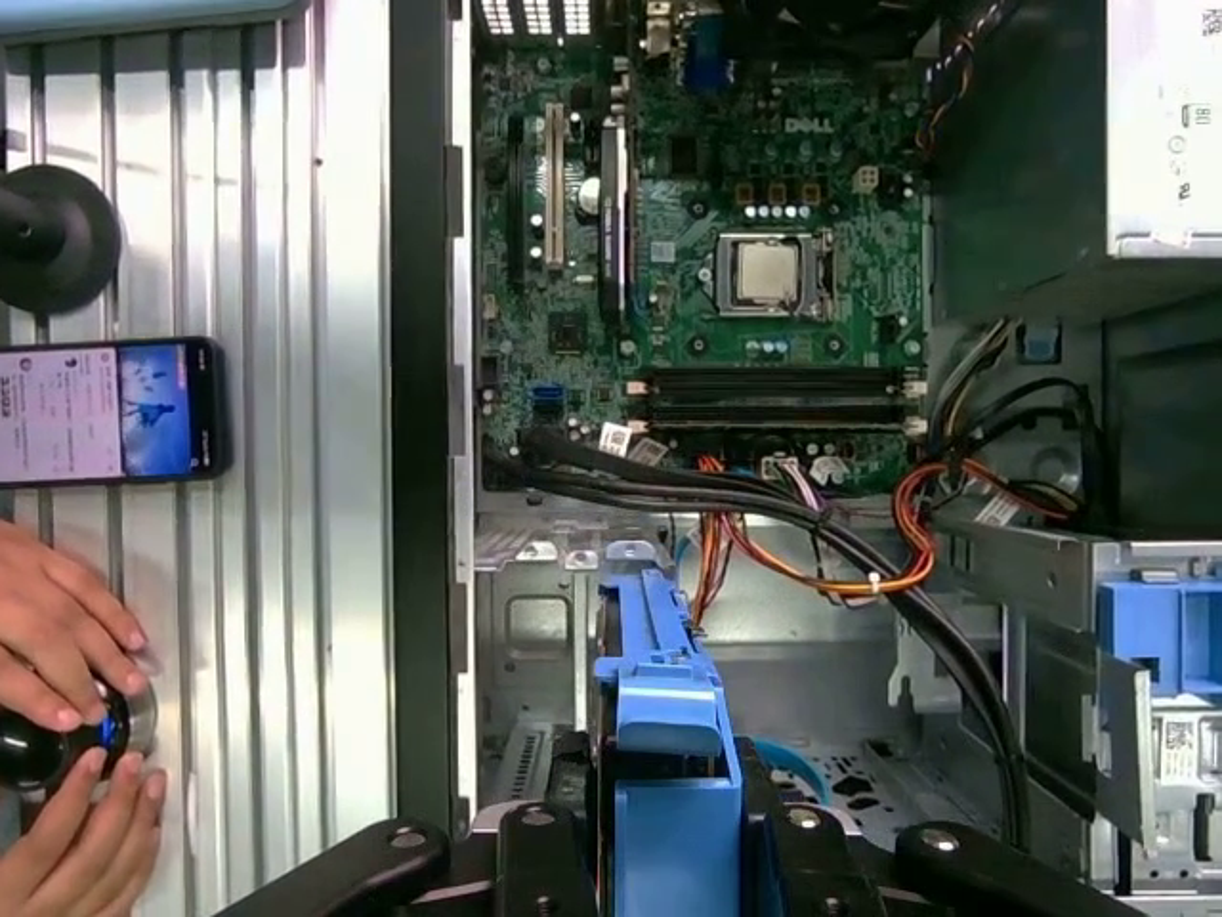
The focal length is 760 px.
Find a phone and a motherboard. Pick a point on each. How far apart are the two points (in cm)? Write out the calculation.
Phone: at (107, 411), depth ≈ 41.5 cm
Motherboard: at (701, 266), depth ≈ 41.2 cm
Difference across the image ≈ 33.8 cm
Depth difference = 41.5 - 41.2 = 0.3 cm
Distance = sqrt(difference across the image^2 + depth difference^2) = sqrt(33.8^2 + 0.3^2) = 33.8 cm
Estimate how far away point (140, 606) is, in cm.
43.0
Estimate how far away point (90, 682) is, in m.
0.399
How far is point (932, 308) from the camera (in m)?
0.423
